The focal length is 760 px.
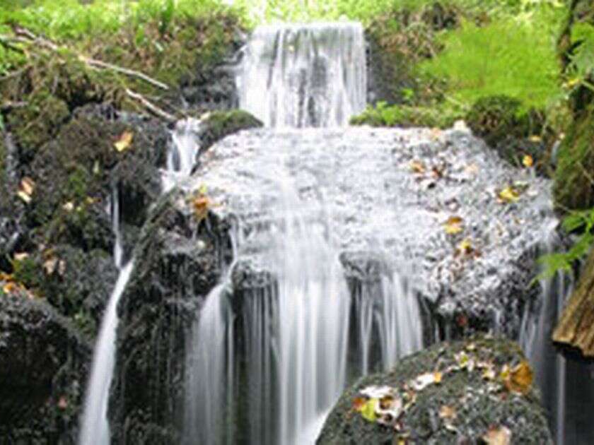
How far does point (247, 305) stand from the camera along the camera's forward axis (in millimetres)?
5046

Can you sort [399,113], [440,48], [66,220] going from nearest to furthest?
[66,220]
[399,113]
[440,48]

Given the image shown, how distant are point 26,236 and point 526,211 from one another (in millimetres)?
4097

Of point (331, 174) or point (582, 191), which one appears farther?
point (331, 174)

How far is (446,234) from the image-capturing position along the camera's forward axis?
211 inches

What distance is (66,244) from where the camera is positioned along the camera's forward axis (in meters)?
6.36

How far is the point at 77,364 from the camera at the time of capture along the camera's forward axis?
5.57 metres

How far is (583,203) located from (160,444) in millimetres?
3178

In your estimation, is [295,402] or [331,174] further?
[331,174]

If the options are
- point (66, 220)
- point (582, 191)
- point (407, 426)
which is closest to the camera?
point (407, 426)

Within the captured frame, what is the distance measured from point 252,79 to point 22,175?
4.15 m

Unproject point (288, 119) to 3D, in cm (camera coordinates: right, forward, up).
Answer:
(-11, 985, 134)

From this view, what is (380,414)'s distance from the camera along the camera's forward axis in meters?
3.73

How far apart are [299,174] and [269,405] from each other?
2.25m

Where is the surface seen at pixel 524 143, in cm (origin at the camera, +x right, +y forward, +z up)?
(199, 663, 70)

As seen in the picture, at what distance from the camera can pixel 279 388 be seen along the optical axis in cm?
500

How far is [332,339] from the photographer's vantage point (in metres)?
4.96

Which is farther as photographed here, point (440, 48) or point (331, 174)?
point (440, 48)

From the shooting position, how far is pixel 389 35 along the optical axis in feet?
34.4

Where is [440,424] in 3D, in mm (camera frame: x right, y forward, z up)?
(678, 3572, -954)

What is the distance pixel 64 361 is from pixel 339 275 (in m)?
2.06

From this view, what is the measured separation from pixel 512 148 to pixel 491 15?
14.3 feet

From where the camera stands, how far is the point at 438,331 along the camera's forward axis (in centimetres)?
470
